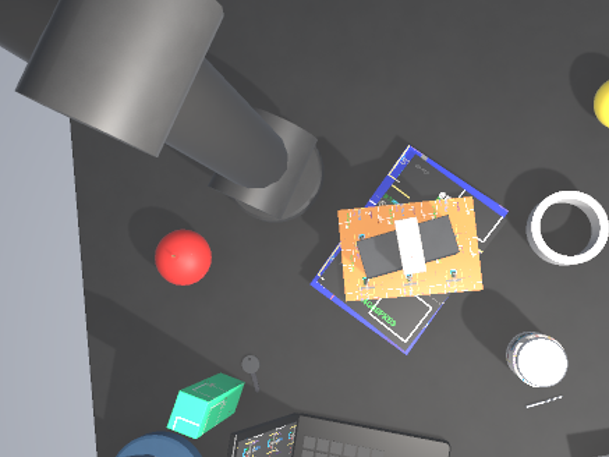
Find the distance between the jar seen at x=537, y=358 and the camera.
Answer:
The camera is 35.3 in from the jar seen at x=537, y=358.
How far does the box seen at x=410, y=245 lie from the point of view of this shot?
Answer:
Roughly 34.1 in.
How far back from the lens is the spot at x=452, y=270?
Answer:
The spot at x=452, y=270 sits about 38.1 in away.
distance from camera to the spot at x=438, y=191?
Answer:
Maybe 39.0 in.
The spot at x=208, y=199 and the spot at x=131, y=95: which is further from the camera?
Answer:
the spot at x=208, y=199
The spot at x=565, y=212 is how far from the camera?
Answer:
39.3 in.
